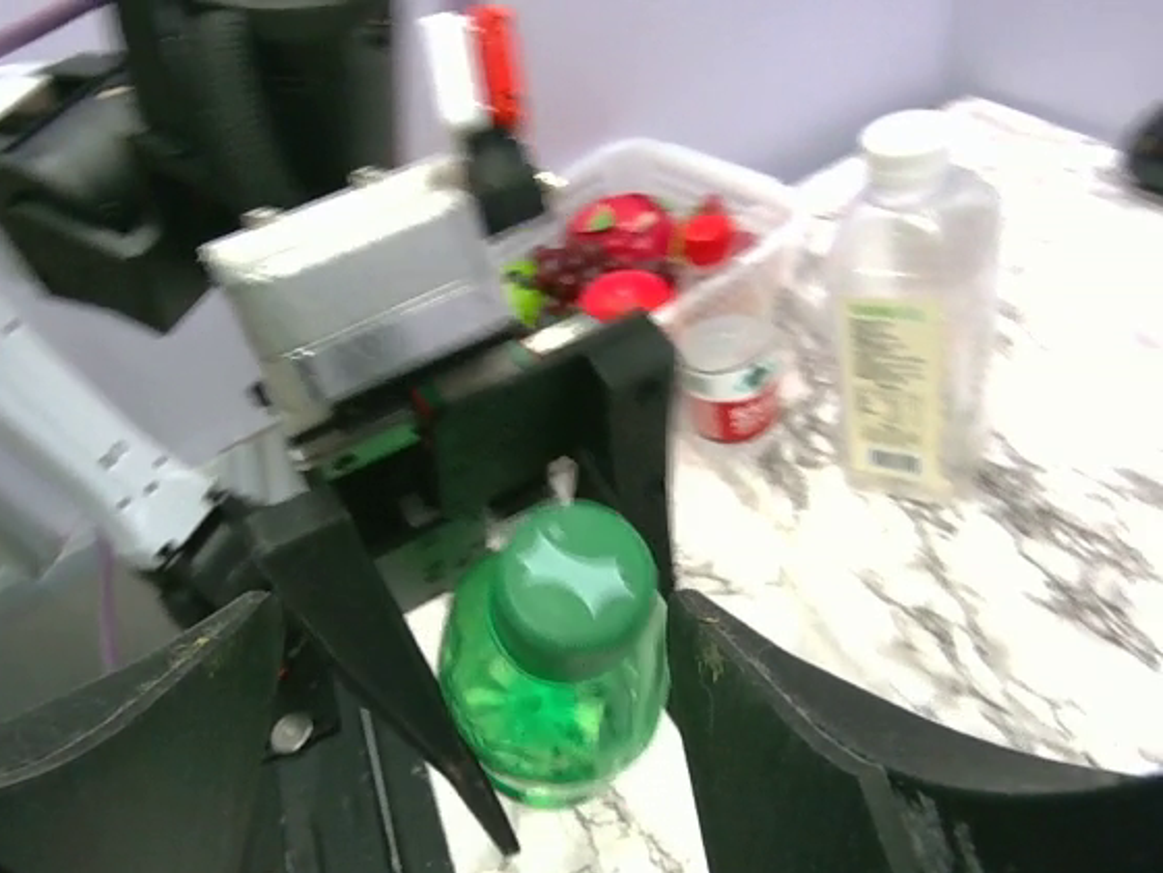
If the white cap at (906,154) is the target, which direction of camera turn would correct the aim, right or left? right
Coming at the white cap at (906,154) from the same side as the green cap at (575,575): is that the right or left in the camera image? left
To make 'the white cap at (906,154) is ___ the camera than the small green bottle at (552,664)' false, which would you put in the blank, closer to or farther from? closer to
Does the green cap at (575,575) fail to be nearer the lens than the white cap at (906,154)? no
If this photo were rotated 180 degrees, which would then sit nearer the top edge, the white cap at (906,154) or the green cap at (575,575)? the green cap
